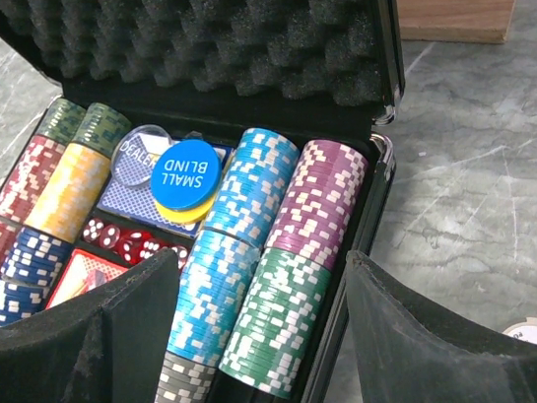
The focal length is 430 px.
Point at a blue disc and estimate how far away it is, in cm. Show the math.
Location: (189, 167)
Opposite edges: (154, 198), (216, 152)
Apparent size = √((216 − 154)² + (198 − 152)²) = 77 px
Real size ≈ 5.0 cm
Depth = focal length × real size ÷ apparent size = 430 × 5.0 ÷ 77 = 27.9 cm
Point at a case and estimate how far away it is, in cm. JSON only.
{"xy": [218, 52], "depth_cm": 26.1}
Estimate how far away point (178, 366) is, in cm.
22.0
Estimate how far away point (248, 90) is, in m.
0.275
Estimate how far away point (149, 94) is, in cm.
31.8
